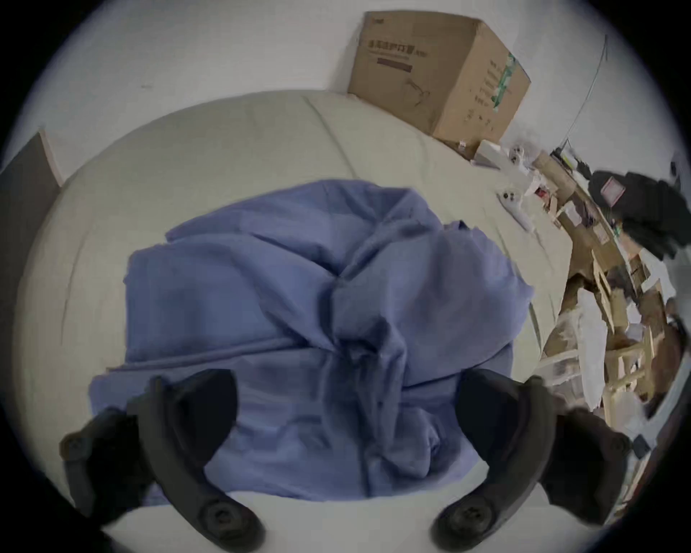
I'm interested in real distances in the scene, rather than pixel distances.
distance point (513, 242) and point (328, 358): 39.6 centimeters
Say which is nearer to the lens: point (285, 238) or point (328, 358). point (328, 358)
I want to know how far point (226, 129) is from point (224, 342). 46.5 centimeters
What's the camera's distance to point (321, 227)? 17.9 centimeters
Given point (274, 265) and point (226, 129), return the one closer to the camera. point (274, 265)
